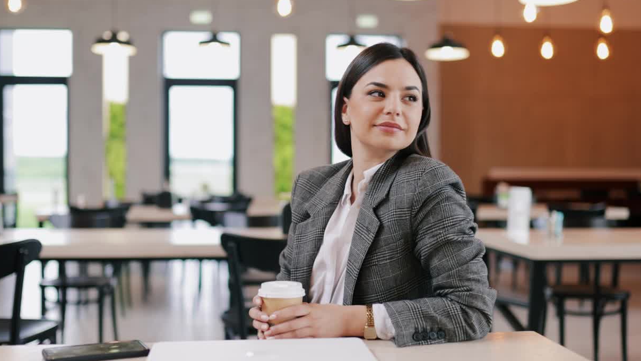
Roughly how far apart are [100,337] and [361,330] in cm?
292

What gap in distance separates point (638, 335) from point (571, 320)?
56cm

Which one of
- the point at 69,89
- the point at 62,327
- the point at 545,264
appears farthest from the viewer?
the point at 69,89

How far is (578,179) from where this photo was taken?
10.2 metres

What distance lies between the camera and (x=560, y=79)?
10.7m

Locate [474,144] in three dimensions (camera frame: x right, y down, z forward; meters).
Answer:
(2.39, -0.55, 10.55)

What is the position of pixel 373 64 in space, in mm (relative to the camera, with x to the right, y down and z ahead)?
(121, -267, 1567)

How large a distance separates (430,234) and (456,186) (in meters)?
0.13

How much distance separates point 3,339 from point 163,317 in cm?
269

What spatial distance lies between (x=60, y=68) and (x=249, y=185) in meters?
3.07

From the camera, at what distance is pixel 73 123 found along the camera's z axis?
30.9ft

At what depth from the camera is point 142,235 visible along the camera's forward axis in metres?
3.32

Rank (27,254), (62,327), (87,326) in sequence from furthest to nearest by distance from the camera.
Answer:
(87,326)
(62,327)
(27,254)

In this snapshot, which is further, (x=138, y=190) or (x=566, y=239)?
(x=138, y=190)

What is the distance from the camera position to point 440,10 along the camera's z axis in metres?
10.2

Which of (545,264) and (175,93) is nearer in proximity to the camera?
(545,264)

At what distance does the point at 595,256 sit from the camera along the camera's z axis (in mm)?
2849

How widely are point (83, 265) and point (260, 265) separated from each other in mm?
3033

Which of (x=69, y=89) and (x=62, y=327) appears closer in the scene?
(x=62, y=327)

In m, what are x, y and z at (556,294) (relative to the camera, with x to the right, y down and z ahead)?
(1.21, 0.59, 3.51)

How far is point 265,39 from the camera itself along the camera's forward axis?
9.68 metres

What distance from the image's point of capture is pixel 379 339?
52.4 inches

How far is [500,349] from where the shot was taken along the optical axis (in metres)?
1.22
